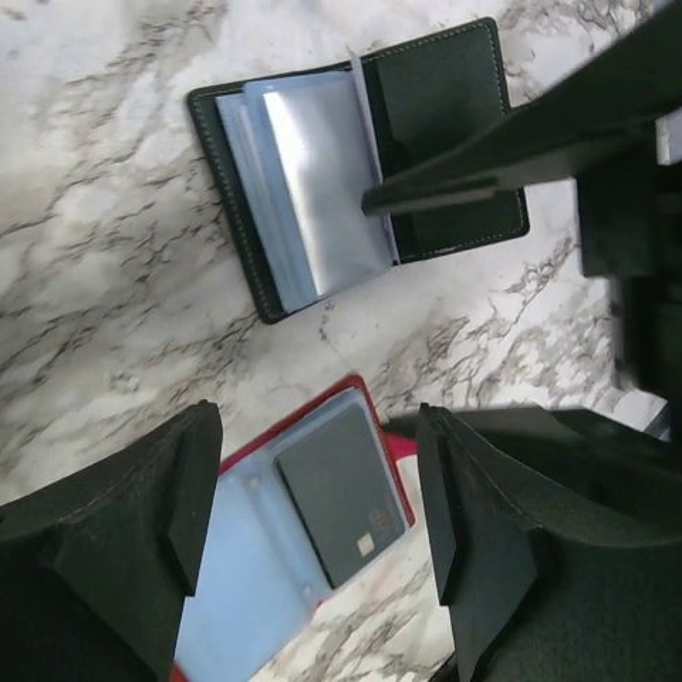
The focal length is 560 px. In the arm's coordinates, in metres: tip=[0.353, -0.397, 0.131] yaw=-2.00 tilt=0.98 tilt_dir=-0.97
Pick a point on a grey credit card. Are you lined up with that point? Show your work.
Grey credit card: at (333, 468)
Where the gripper would land if it went straight down: (168, 375)
Offset right in the image ~ 0.078 m
Offset up in the image ~ -0.052 m
Image right, in the arm's axes = (cos(yaw), sin(yaw)) = (cos(-2.00), sin(-2.00)) = (-0.416, -0.909)
Image up, in the arm's axes = (-sin(yaw), cos(yaw)) = (0.909, -0.416)
Move = offset right * image right + offset up * image up = 0.078 * (-0.416, -0.909) + (-0.052) * (0.909, -0.416) = (-0.080, -0.049) m
Target = tip + move = (0.353, -0.397) + (-0.080, -0.049) = (0.273, -0.446) m
Distance to move = sqrt((-0.080)**2 + (-0.049)**2) = 0.094 m
Lined up (within 0.02 m)? 0.094 >= 0.02, so no
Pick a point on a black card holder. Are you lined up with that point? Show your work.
Black card holder: at (438, 91)
Where the gripper would land if it went straight down: (168, 375)
Offset right in the image ~ 0.131 m
Offset up in the image ~ 0.137 m
Image right, in the arm's axes = (cos(yaw), sin(yaw)) = (cos(-2.00), sin(-2.00)) = (-0.416, -0.909)
Image up, in the arm's axes = (-sin(yaw), cos(yaw)) = (0.909, -0.416)
Move = offset right * image right + offset up * image up = 0.131 * (-0.416, -0.909) + 0.137 * (0.909, -0.416) = (0.070, -0.176) m
Target = tip + move = (0.353, -0.397) + (0.070, -0.176) = (0.423, -0.573) m
Distance to move = sqrt(0.070**2 + (-0.176)**2) = 0.189 m
Lined up (within 0.02 m)? 0.189 >= 0.02, so no
